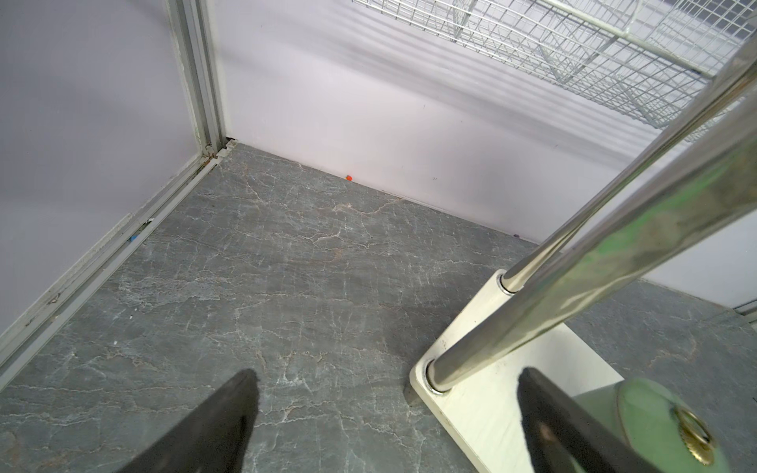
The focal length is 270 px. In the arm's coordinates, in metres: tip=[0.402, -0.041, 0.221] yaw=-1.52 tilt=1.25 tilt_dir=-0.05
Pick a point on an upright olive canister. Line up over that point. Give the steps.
Upright olive canister: pixel (662, 414)
Where the gripper would land: (315, 456)
Gap right in the picture ≈ 0.218 m
Gap up in the picture ≈ 0.012 m
Picture right, in the arm's axes = (cos(yaw), sin(yaw)) = (cos(-1.52), sin(-1.52)) = (0.051, -0.999)
Picture up, in the arm's axes = (-sin(yaw), cos(yaw)) = (0.999, 0.051)
Move = gap right × picture right + gap up × picture up = 0.218 × (0.051, -0.999) + 0.012 × (0.999, 0.051) = (0.023, -0.217) m
New position = tip + move = (0.402, -0.041) + (0.023, -0.217) = (0.425, -0.258) m
Length of the move = √(0.023² + (-0.217)²) = 0.218 m
Lined up before moving (within 0.02 m)? 0.218 ≥ 0.02, so no
